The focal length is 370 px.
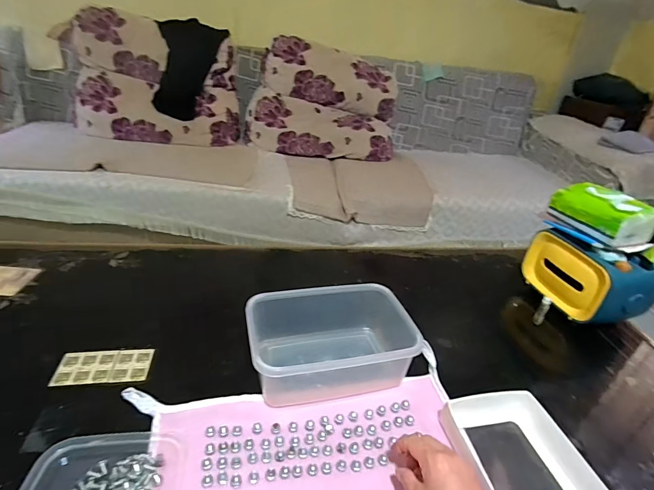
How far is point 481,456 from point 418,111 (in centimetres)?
185.1

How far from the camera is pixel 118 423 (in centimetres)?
47.1

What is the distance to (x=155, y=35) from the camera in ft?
4.888

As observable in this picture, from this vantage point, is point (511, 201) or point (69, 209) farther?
point (511, 201)

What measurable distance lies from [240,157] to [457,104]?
1.286 m

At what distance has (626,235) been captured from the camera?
0.648 metres

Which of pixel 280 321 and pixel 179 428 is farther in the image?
pixel 280 321

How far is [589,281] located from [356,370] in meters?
0.467

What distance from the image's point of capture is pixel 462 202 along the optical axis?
1449 mm

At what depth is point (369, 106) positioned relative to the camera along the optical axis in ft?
5.702

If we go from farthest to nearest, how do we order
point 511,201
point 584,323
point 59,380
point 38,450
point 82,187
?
point 511,201 → point 82,187 → point 584,323 → point 59,380 → point 38,450

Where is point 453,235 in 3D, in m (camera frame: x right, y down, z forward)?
(0.495, -0.040, 1.451)

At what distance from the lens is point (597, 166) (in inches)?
65.40

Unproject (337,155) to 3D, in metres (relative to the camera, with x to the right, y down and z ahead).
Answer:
(0.045, -0.405, 1.663)

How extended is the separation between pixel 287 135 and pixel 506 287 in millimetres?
1136

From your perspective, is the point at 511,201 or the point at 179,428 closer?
the point at 179,428

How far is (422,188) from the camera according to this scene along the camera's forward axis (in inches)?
58.29

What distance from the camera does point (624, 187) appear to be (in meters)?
1.540

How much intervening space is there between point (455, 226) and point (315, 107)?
84.8 cm

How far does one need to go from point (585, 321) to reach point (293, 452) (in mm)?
584

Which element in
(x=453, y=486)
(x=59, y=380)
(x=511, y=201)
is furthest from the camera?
(x=511, y=201)

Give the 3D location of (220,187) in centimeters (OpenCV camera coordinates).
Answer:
(-37.0, -20.0, 126.7)

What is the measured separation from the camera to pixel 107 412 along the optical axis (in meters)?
0.483
